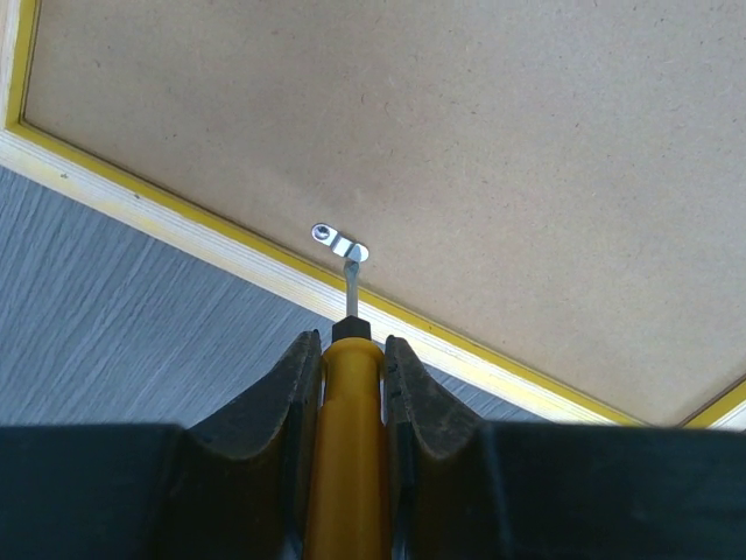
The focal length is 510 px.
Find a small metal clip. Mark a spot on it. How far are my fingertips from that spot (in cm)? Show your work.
Where the fingertips would meet: pixel (350, 343), depth ≈ 14.9 cm
Small metal clip: pixel (350, 250), depth ≈ 19.9 cm
Forward = object depth − fingertip depth = 19.9 − 14.9 = 5.0 cm
Right of the fingertips ≈ -0.1 cm
Down from the fingertips ≈ -3.1 cm
Straight-line distance = √(forward² + right² + down²) = √(5.0² + (-0.1)² + (-3.1)²) = 5.9 cm
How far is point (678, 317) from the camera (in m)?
0.206
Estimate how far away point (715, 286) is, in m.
0.196
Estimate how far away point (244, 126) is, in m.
0.175
